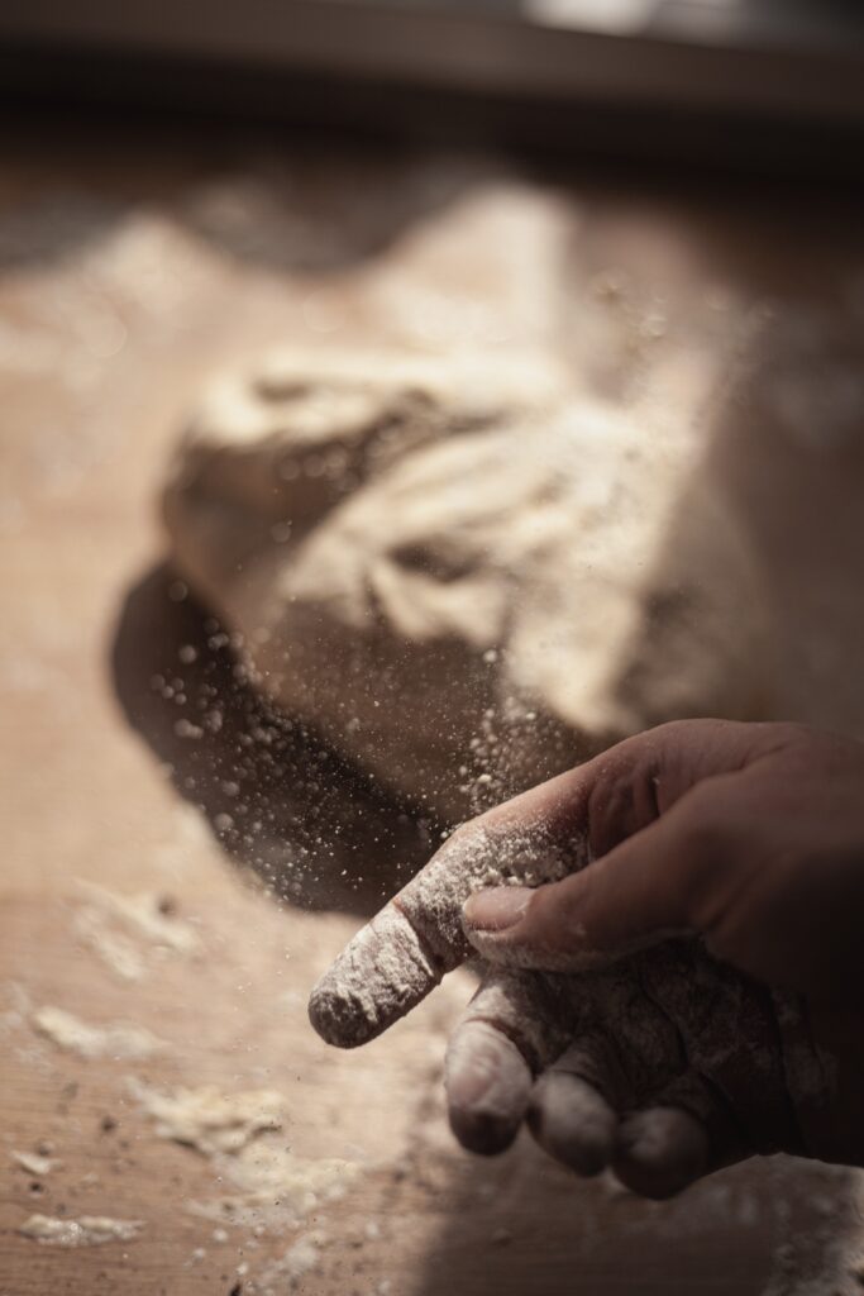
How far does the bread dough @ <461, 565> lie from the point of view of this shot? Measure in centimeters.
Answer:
62.4
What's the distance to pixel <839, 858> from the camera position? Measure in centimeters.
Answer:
39.2
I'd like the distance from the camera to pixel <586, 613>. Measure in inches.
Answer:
23.8
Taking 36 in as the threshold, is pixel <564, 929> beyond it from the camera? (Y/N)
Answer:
N
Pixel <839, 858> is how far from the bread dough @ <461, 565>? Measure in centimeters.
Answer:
25.7
